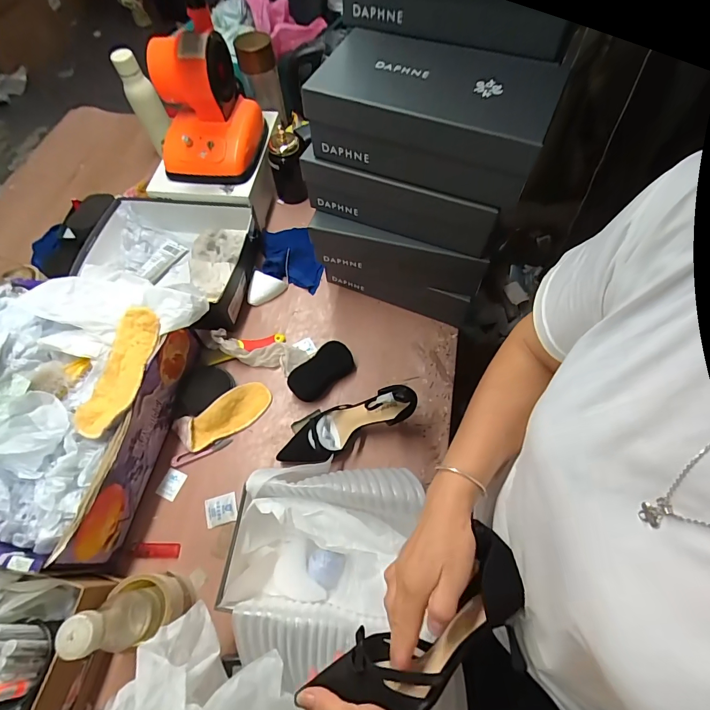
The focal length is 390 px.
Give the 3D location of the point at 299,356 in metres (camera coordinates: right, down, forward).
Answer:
(-0.106, 0.004, 0.751)

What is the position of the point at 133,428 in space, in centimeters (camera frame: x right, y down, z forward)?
(-32.5, 10.7, 57.5)

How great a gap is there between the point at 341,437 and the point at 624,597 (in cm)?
46.8

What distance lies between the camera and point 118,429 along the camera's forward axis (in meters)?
0.551

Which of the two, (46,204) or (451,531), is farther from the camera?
(46,204)

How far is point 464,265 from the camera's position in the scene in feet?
2.027

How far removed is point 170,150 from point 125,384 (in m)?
0.493

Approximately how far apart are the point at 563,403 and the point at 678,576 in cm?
11.6

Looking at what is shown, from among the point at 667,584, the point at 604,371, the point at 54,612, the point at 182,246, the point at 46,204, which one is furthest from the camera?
the point at 46,204

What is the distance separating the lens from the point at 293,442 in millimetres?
670

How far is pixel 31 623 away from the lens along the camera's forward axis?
0.475 m

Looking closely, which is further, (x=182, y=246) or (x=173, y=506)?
(x=182, y=246)

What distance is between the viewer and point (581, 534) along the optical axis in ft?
0.865

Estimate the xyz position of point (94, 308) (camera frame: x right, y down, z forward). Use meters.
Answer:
(-0.391, -0.070, 0.589)

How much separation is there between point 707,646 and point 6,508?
2.284ft

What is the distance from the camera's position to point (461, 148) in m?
0.469

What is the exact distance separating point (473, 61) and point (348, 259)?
0.328m

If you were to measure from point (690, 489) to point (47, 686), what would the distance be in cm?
69.6

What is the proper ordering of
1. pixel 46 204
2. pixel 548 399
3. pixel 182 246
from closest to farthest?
pixel 548 399, pixel 182 246, pixel 46 204

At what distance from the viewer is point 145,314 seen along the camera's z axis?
0.612m

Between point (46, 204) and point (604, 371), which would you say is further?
point (46, 204)

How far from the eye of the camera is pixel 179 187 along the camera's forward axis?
810 mm

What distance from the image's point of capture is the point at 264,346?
76.5cm
